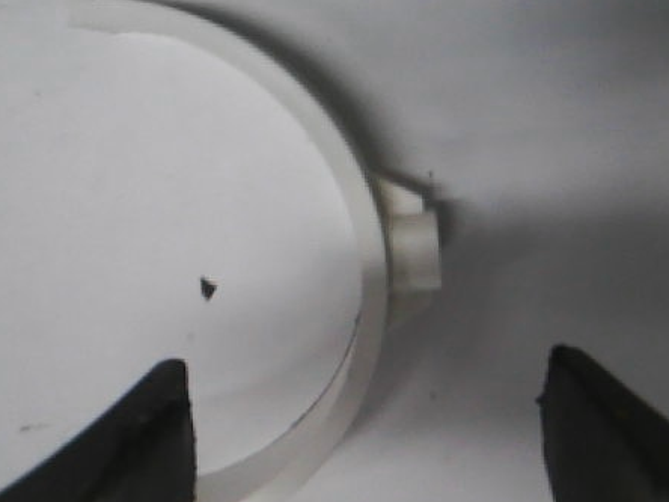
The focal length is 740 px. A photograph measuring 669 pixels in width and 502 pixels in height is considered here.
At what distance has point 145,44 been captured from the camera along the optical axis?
186mm

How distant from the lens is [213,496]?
191 millimetres

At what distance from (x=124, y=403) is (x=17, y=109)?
0.12 meters

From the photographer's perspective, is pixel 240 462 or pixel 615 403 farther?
pixel 240 462

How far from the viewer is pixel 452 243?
18.9 cm

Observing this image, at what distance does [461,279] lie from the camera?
19.1 centimetres

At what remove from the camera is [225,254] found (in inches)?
7.63

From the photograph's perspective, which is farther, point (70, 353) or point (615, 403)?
point (70, 353)

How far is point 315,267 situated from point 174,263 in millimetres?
37

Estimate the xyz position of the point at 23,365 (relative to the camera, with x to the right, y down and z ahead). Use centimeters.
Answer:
(-8.2, 3.0, 20.3)

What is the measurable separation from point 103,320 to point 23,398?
3.1 cm

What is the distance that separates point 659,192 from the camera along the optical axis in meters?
0.18

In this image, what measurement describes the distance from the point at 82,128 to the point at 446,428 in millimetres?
122

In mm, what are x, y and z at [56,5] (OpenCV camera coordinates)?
(-69, -61, 186)

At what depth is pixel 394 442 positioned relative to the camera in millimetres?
200

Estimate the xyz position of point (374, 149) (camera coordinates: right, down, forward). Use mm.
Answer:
(10, -26, 186)

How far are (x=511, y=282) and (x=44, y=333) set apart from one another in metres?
0.12

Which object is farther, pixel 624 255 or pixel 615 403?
pixel 624 255

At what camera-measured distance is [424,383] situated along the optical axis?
0.20 metres

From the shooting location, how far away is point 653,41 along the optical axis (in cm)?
17.6

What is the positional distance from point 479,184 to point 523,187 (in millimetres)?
11
